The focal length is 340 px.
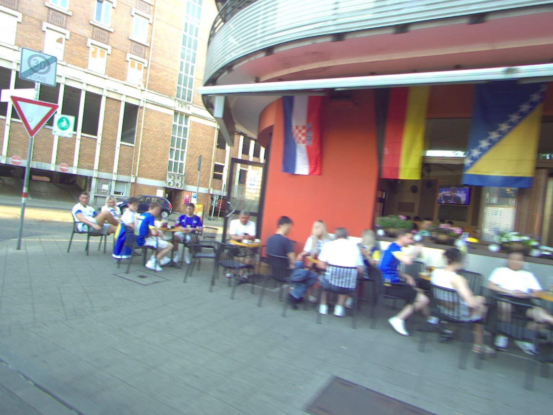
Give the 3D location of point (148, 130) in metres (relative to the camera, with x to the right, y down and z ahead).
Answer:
(-10.21, -5.92, 27.85)

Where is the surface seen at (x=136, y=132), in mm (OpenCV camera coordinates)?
(-11080, -5677, 27472)

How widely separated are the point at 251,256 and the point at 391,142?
10.4ft

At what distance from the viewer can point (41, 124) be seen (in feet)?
23.2

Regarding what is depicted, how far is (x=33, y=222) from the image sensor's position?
12.1 m

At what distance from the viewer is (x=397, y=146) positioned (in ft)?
18.4

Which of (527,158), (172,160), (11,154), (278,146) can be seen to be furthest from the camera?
(172,160)

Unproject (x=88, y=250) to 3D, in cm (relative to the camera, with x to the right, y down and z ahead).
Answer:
(-409, 92, 753)

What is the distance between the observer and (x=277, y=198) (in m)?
7.40

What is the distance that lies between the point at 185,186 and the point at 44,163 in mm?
9953

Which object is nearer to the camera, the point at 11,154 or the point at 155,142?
the point at 11,154

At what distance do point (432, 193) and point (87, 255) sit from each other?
1260 cm

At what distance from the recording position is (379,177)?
20.2 ft

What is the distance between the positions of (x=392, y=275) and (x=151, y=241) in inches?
165

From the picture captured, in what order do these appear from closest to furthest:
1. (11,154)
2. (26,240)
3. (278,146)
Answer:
(278,146) < (26,240) < (11,154)

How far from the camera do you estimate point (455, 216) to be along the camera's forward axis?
13174 millimetres

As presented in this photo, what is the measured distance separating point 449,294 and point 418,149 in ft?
8.54

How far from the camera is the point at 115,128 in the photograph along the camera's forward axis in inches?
1045

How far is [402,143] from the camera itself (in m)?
5.58

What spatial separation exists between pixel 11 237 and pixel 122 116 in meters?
19.7

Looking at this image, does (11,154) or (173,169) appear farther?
(173,169)

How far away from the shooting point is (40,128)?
279 inches

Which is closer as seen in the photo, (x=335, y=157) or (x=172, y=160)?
(x=335, y=157)
